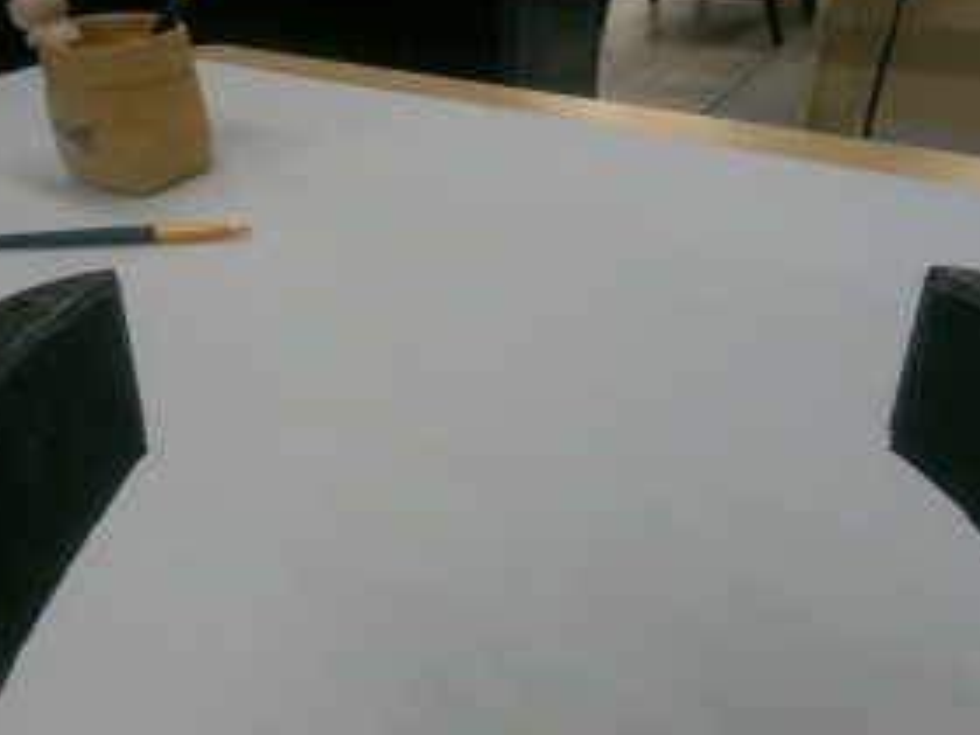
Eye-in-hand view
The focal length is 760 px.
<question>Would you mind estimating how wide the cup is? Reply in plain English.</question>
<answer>Maybe 3.1 in.</answer>
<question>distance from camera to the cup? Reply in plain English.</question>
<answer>About 14.5 in from the camera.</answer>
